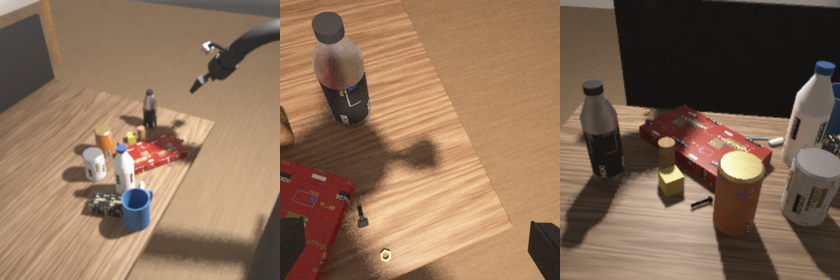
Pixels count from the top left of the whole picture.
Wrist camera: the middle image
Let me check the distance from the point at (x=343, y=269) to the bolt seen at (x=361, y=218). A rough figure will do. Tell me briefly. They're about 0.07 metres apart.
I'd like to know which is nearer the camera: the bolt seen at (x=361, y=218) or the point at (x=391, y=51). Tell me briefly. The nearer one is the bolt seen at (x=361, y=218).
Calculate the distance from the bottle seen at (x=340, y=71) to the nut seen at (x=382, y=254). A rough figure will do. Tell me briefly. Looks like 0.23 metres.
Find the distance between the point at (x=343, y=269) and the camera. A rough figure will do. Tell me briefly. Somewhere near 0.35 metres.
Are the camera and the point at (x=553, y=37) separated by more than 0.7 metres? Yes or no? yes
